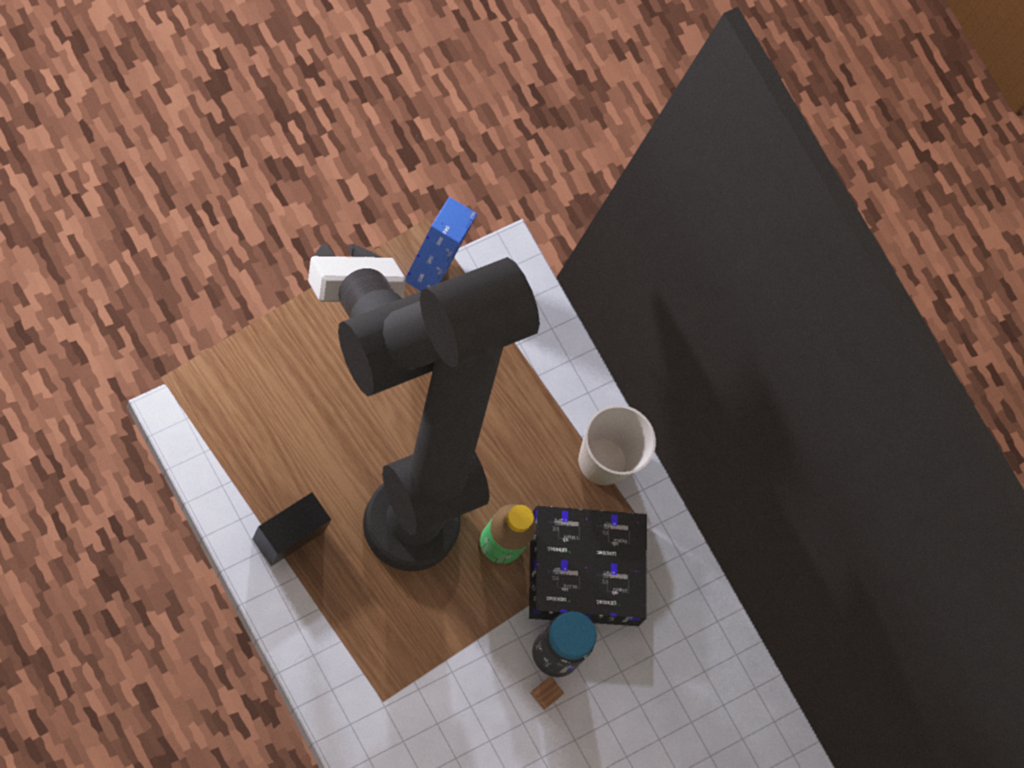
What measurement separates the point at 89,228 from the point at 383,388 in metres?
1.305

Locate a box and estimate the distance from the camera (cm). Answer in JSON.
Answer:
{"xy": [440, 245], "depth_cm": 373.5}

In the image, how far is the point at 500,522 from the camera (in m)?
3.699

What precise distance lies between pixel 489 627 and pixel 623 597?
0.166 meters

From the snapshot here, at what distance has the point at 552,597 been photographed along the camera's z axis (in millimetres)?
3750

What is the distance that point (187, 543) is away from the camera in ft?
14.582

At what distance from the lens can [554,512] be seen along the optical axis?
3784 millimetres

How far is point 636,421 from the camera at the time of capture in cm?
380.3

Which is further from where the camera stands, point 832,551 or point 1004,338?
point 1004,338

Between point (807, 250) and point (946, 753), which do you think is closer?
point (807, 250)

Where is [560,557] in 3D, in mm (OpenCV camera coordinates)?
(59, 210, 3767)

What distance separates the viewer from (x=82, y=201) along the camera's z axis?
457.3 centimetres

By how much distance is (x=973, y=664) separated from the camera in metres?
3.729

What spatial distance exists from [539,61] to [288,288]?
1.813 ft

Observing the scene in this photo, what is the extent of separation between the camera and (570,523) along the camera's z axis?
12.413 feet

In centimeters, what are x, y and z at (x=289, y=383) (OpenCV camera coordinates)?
(-27.2, -0.1, 380.8)

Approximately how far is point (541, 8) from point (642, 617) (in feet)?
4.506

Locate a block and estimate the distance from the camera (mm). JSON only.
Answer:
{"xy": [547, 693], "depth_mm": 3738}

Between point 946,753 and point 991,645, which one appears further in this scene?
point 946,753
